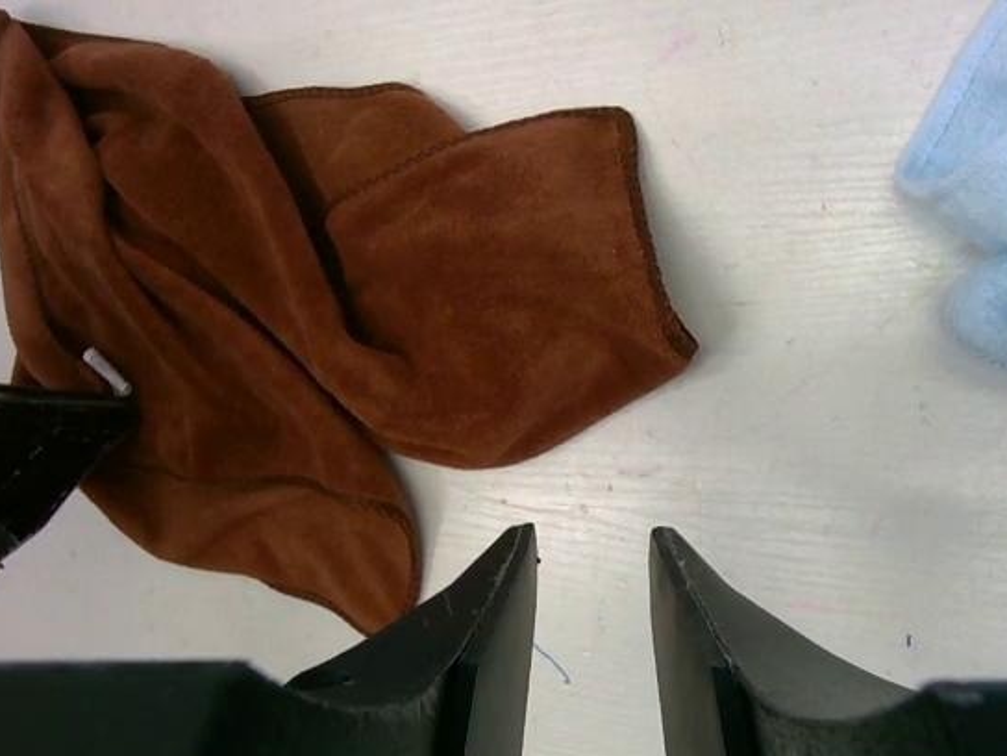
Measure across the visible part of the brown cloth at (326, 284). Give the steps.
Real size ≈ 21.9 cm
Opposite edges: (279, 587), (357, 89)
Size in the image = sqrt((357 - 279)^2 + (587 - 89)^2) = 504 px
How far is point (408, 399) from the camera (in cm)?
26.6
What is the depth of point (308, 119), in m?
0.277
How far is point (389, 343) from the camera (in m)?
0.271
